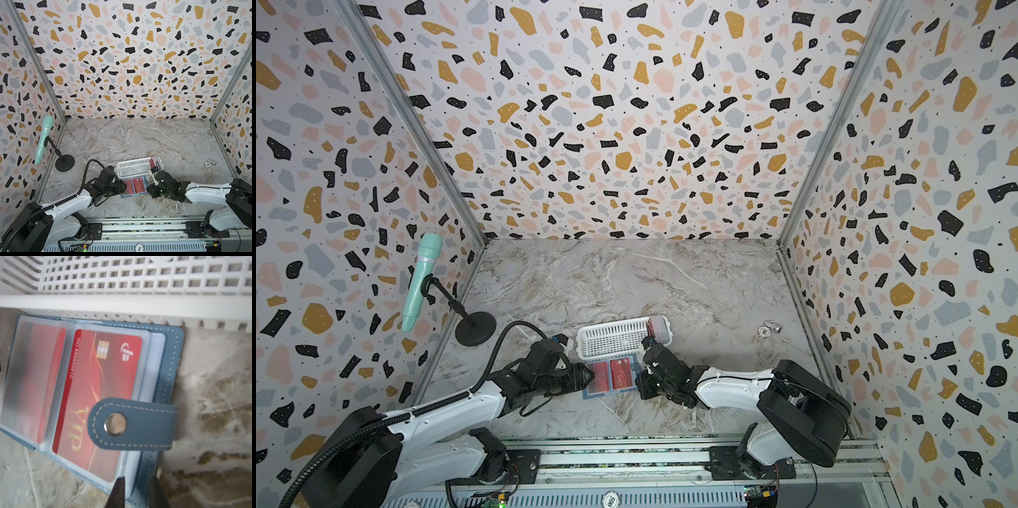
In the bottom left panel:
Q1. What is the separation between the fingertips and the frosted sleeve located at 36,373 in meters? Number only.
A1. 0.109

